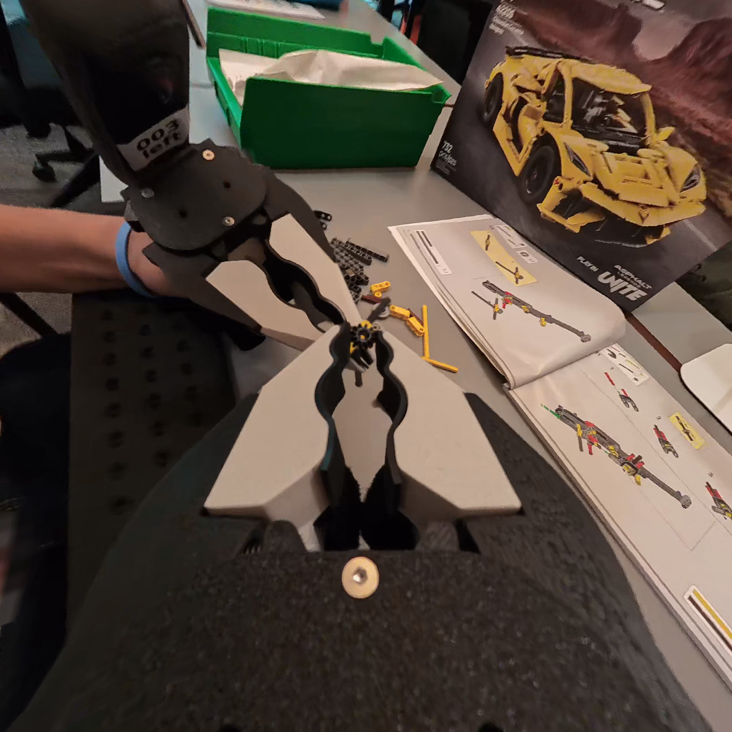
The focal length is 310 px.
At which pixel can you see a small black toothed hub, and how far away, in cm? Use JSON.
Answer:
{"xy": [361, 334], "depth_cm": 17.3}

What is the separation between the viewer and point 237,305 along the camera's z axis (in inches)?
6.63

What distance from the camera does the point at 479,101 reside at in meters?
0.427

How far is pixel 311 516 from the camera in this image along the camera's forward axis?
0.239 ft

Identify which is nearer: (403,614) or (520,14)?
(403,614)

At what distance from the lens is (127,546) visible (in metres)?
0.057

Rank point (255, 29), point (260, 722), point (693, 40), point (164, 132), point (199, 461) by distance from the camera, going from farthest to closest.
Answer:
point (255, 29) → point (693, 40) → point (164, 132) → point (199, 461) → point (260, 722)

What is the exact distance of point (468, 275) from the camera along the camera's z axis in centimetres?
39.4

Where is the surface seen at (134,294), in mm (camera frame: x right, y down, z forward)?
(-195, -60, 258)

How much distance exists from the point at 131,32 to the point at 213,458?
0.446 feet

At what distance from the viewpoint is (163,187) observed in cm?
16.7

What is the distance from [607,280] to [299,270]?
0.444 meters

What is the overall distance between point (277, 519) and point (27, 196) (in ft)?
6.475

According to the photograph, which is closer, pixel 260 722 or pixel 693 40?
pixel 260 722

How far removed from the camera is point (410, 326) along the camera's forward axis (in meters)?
0.328

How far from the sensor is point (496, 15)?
37.3 cm

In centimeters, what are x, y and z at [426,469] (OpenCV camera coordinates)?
(1.4, 2.4, 7.2)

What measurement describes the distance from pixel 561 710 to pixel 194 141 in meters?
0.583
